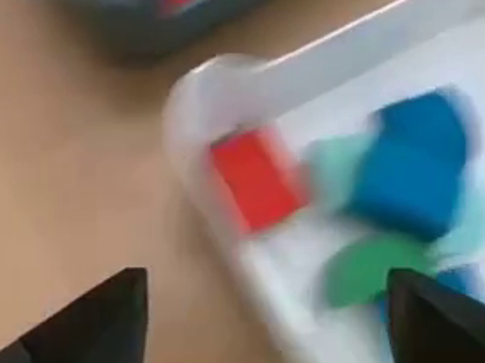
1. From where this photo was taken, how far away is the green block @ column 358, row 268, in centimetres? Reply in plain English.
The green block @ column 358, row 268 has a depth from the camera of 22.4 cm.
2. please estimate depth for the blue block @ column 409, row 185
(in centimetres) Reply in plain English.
The blue block @ column 409, row 185 sits 21.9 cm from the camera.
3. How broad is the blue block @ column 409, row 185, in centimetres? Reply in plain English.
The true width of the blue block @ column 409, row 185 is 3.9 cm.
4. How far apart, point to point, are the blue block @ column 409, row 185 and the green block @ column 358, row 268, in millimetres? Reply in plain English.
The blue block @ column 409, row 185 and the green block @ column 358, row 268 are 38 mm apart.
